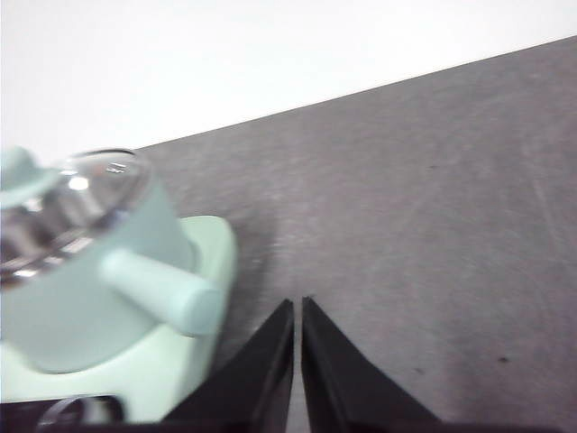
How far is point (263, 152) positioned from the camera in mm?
614

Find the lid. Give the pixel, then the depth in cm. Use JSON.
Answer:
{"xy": [73, 199], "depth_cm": 29.1}

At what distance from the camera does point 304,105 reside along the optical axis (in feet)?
2.38

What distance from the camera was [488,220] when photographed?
0.36 meters

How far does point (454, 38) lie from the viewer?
645 millimetres

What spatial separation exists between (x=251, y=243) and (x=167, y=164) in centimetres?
31.7

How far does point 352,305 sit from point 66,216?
22.3cm

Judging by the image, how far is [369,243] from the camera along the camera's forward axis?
384 millimetres

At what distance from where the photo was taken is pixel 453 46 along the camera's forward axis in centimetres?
65.3

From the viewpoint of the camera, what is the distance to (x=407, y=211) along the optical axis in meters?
0.40

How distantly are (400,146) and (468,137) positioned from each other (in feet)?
0.26

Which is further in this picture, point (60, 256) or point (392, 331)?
point (392, 331)

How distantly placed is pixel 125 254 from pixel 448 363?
0.727 ft

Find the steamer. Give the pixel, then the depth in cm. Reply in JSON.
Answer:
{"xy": [82, 289], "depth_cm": 25.0}

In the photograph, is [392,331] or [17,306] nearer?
[17,306]

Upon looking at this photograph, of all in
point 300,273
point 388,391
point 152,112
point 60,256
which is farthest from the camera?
point 152,112

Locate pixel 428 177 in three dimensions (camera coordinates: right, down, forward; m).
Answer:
(0.144, -0.041, 0.441)

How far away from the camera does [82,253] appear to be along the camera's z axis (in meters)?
0.24

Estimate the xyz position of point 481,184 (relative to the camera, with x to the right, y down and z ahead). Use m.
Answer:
(0.185, -0.031, 0.406)
